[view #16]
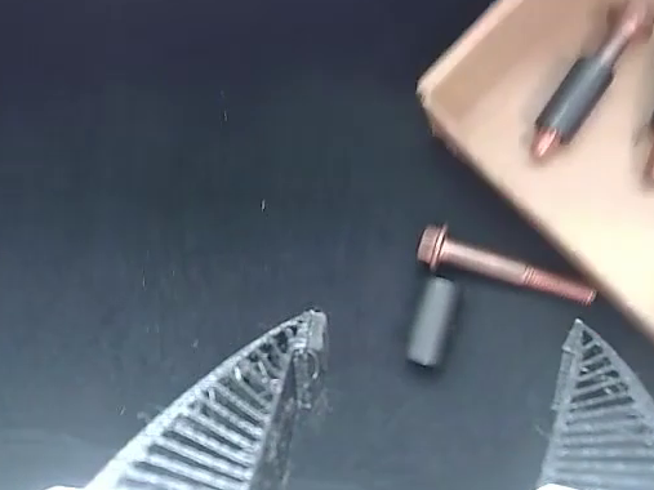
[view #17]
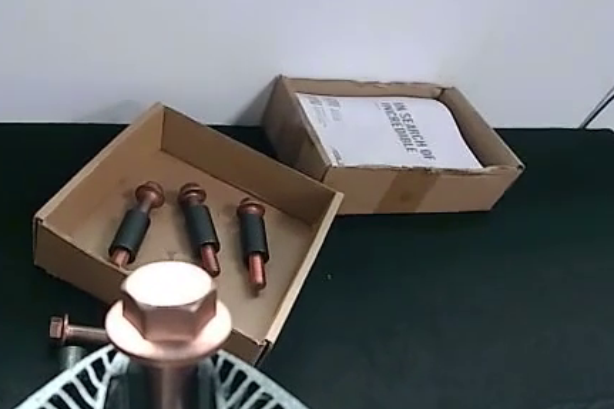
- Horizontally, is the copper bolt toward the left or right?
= left
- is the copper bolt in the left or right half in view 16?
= right
